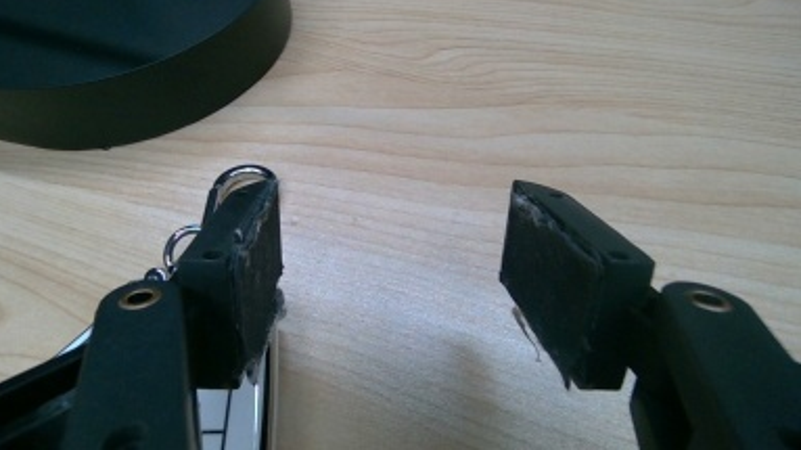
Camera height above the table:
4.8 inches
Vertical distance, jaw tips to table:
1.1 inches
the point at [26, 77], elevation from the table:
0.0 inches
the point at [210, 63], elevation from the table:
0.8 inches
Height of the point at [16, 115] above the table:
0.7 inches
